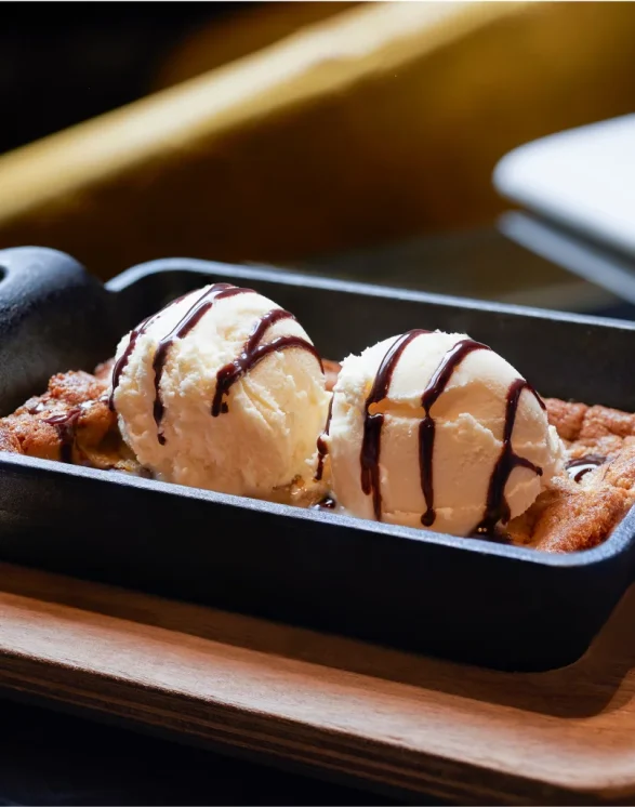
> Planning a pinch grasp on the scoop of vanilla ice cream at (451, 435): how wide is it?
5.6 centimeters.
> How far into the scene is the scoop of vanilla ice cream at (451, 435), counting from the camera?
34.9 centimeters.
